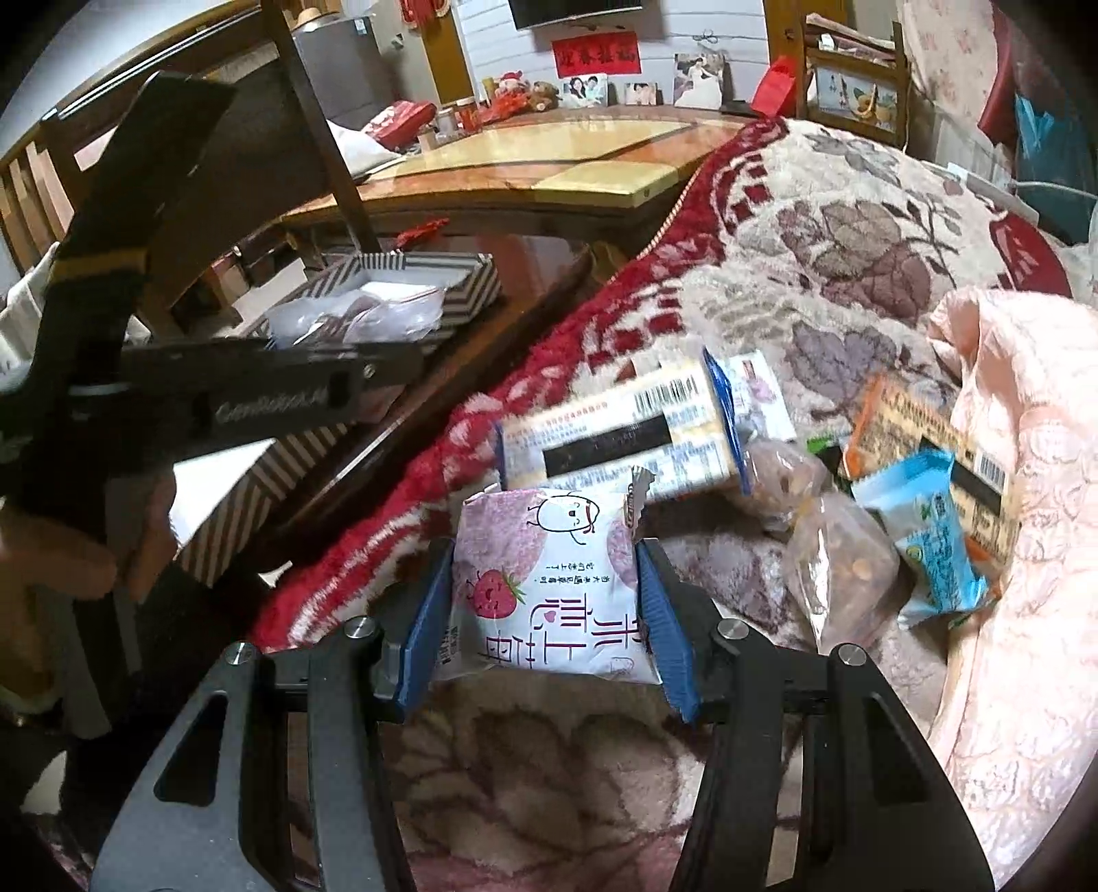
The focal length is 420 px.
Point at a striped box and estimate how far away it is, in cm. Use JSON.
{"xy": [474, 282], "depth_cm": 31.2}
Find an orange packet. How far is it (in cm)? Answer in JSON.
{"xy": [906, 426], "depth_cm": 14.5}
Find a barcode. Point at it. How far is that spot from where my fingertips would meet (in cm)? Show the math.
Where the fingertips would meet: at (547, 566), depth: about 12.9 cm
Barcode: at (667, 396), depth: about 17.6 cm
Forward = object depth - fingertip depth = 17.6 - 12.9 = 4.7 cm
Right of the fingertips: about 5.2 cm
Down from the fingertips: about -5.9 cm
Distance = sqrt(forward^2 + right^2 + down^2) = sqrt(4.7^2 + 5.2^2 + (-5.9)^2) = 9.2 cm
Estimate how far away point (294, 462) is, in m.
0.234
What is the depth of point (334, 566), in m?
0.227
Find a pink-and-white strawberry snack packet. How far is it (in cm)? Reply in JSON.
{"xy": [543, 591], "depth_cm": 10.7}
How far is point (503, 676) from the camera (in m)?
0.163
